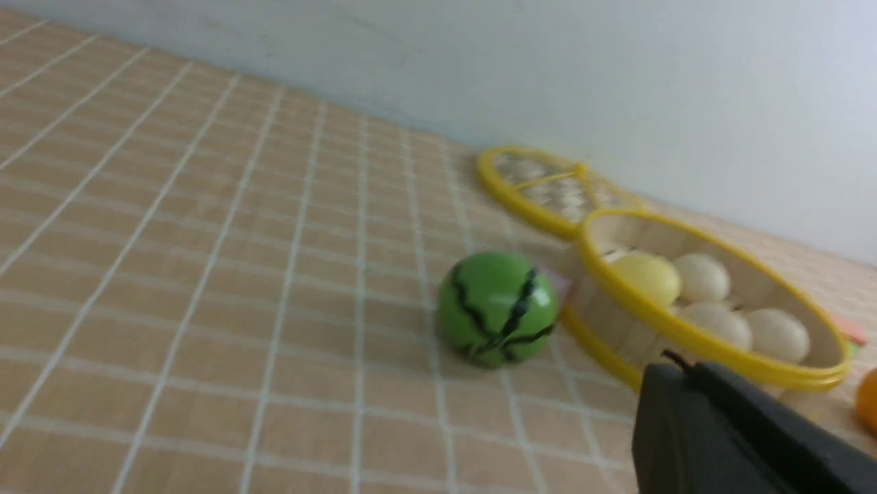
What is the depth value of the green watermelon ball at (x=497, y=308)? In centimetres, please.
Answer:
Estimated at 36.2 centimetres.
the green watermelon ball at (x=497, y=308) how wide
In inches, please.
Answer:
It measures about 3.0 inches.
